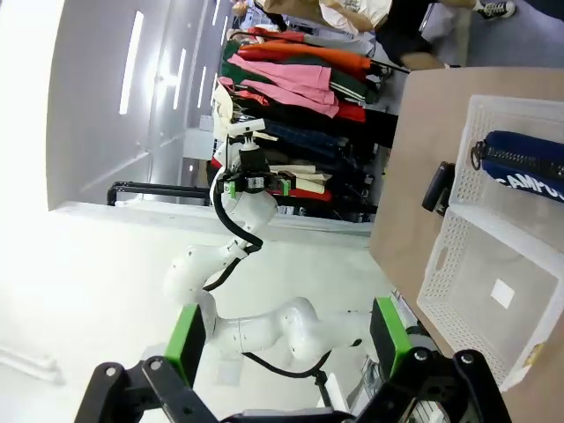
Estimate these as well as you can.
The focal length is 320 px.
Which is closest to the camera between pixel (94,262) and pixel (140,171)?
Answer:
pixel (94,262)
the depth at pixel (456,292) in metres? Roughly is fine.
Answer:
0.6
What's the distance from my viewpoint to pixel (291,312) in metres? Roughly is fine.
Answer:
1.0
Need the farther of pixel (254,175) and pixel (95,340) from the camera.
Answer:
pixel (95,340)
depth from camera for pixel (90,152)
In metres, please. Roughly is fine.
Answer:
2.3
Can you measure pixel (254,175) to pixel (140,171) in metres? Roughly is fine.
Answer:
3.5
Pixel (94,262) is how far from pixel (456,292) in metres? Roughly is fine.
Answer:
2.1
